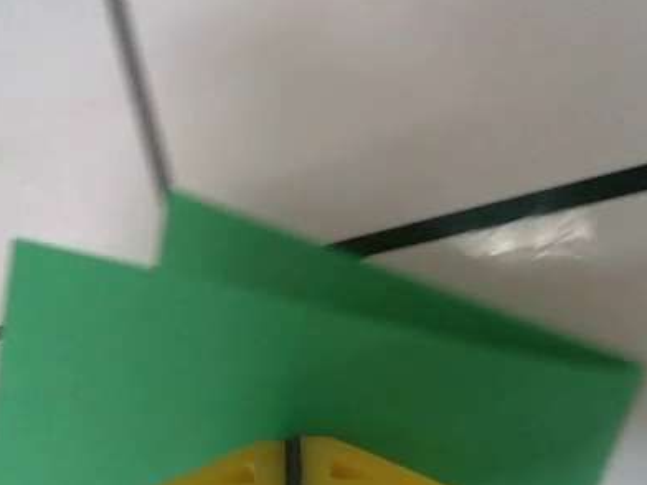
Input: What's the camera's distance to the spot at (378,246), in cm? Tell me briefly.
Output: 11.8 cm from the camera.
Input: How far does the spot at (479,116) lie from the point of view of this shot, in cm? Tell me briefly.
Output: Roughly 10.6 cm from the viewpoint.
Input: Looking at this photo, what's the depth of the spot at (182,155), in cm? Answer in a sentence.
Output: The spot at (182,155) sits about 13.6 cm away.
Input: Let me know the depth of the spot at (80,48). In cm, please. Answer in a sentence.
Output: The depth is 14.6 cm.
